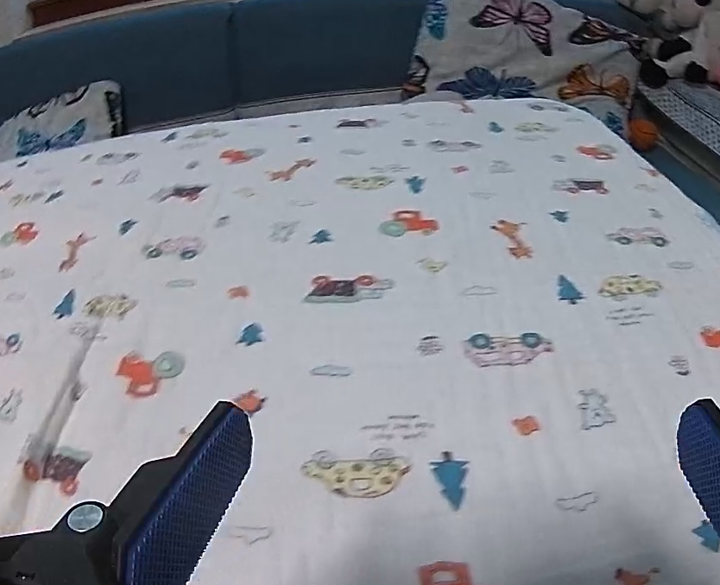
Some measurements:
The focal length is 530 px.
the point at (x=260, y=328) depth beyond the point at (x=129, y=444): 0.065 m
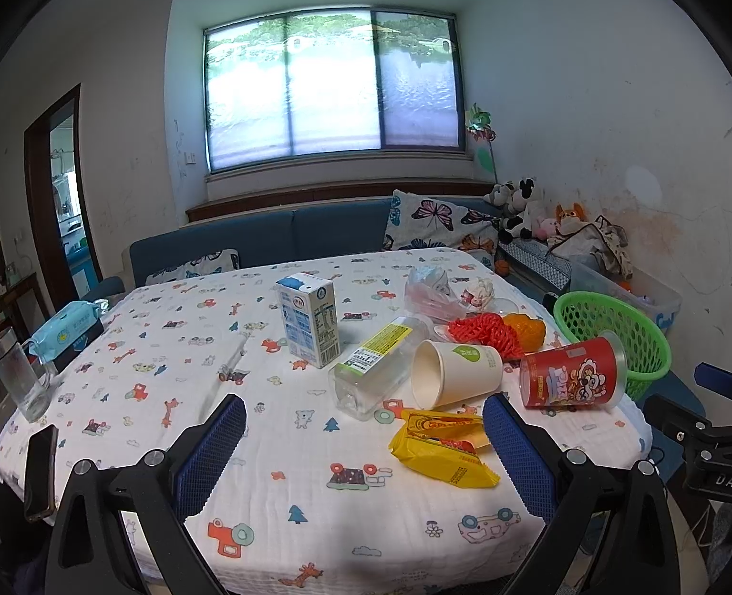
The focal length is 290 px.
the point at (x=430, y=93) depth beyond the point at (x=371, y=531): 1.726 m
